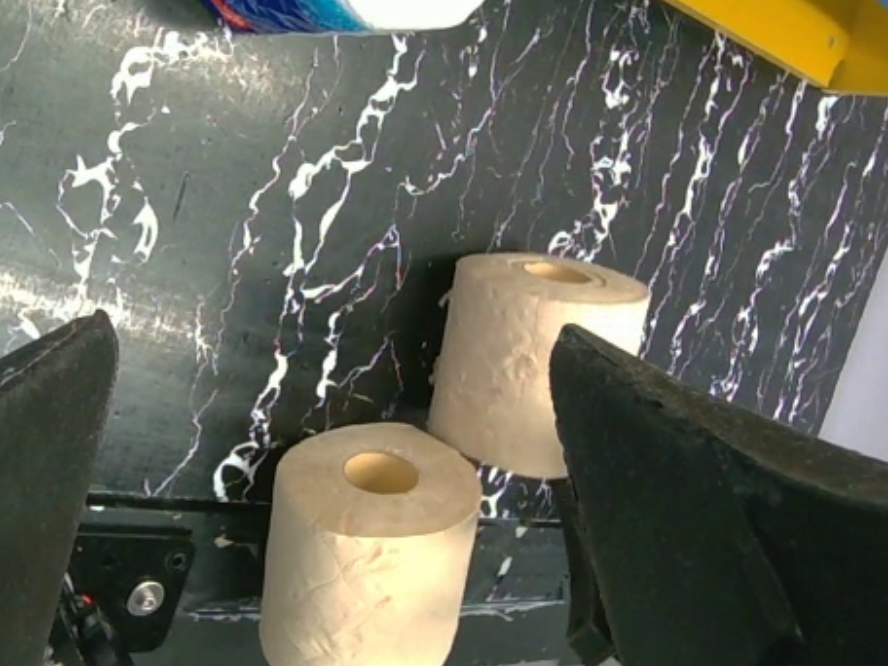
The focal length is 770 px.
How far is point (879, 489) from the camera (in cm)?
6.8
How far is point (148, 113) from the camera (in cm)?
35.8
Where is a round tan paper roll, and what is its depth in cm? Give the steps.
Pixel: (374, 503)
Opposite edges: (267, 550), (466, 574)
Apparent span = sqrt((466 - 267)^2 + (574 - 550)^2) = 200 px
True span ≈ 10.6 cm
Distance from the camera = focal length * true span / apparent span = 770 * 10.6 / 200 = 40.8 cm
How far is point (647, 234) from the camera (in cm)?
59.0
